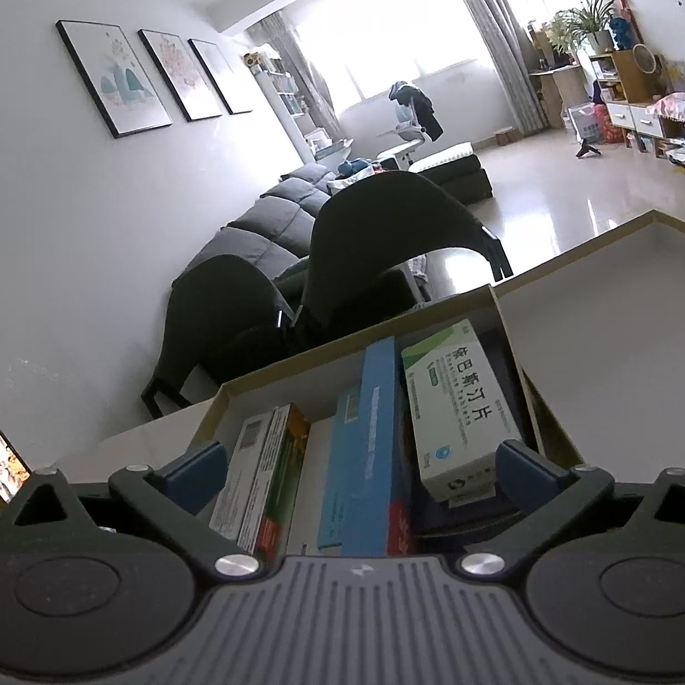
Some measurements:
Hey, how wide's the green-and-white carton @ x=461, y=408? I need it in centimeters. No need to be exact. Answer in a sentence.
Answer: The true width of the green-and-white carton @ x=461, y=408 is 5cm.
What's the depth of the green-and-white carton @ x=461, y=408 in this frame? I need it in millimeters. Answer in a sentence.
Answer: Measured from the camera, the green-and-white carton @ x=461, y=408 is 210mm away.
